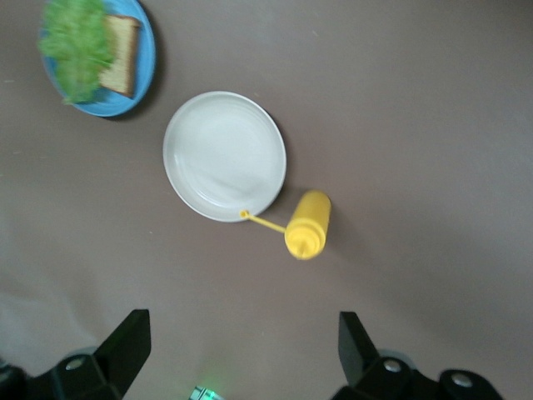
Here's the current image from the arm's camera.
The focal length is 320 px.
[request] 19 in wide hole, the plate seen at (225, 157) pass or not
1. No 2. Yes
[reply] 2
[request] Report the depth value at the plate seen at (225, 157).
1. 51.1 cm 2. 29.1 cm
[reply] 1
